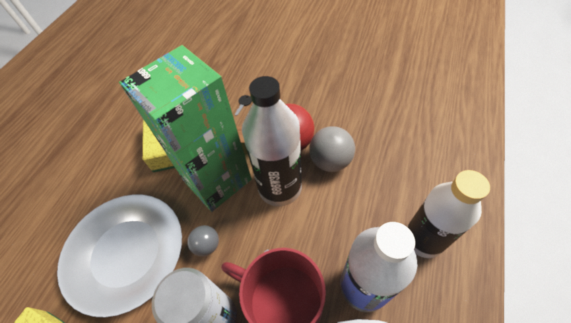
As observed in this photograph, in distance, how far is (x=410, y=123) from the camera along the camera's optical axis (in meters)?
0.542

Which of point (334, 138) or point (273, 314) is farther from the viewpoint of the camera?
point (334, 138)

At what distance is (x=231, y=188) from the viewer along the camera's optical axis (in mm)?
475

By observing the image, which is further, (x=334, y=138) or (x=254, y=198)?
(x=254, y=198)

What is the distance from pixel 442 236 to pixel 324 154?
17.8 cm

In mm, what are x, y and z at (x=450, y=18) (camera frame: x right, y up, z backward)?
(340, 296, -680)

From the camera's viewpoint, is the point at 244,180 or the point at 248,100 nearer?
the point at 244,180

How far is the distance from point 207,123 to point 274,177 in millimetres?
106

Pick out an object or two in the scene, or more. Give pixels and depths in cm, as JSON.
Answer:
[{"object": "key", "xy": [243, 103], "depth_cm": 58.4}, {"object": "plate", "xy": [119, 255], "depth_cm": 44.7}, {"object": "mug", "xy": [280, 287], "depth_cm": 41.2}, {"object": "ball", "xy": [332, 149], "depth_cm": 45.1}]

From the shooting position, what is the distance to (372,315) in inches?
15.46

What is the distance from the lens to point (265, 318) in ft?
1.294

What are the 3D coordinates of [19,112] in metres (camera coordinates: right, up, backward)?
(-0.493, 0.090, -0.609)

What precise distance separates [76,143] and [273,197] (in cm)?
36.5

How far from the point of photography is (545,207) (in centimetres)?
111.3

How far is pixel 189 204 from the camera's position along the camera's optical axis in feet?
1.597

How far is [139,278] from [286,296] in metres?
0.194

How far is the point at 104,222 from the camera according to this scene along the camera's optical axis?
469mm

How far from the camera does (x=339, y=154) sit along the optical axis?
452 mm
